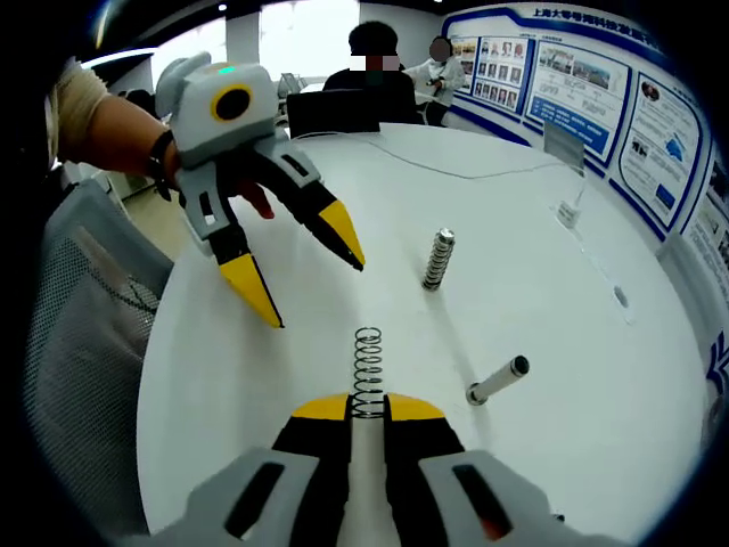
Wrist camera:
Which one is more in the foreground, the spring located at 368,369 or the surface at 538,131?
the spring located at 368,369
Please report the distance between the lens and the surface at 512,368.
~101 mm
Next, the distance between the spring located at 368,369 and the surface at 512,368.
~92 mm
